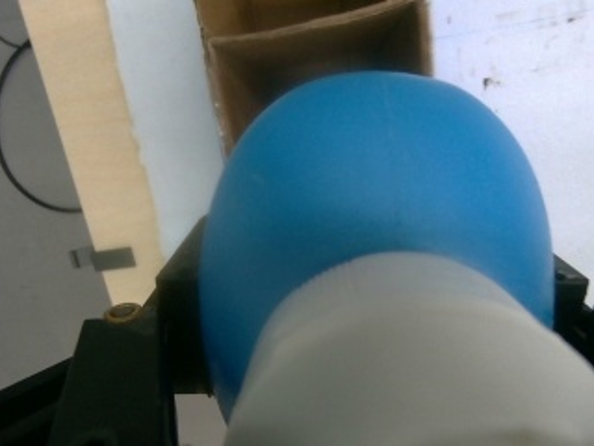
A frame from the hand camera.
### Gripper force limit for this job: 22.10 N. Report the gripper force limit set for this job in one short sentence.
The gripper force limit is 22.10 N.

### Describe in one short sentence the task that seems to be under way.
The gripper seems to be moving an object to or from a cardboard box.

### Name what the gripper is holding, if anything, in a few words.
A blue bottle with a whitish top

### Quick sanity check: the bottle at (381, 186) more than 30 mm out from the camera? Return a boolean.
True

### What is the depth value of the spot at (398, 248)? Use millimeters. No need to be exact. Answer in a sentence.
The distance between the lens and the spot at (398, 248) is 75 mm.

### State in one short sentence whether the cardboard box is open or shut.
The cardboard box is open.

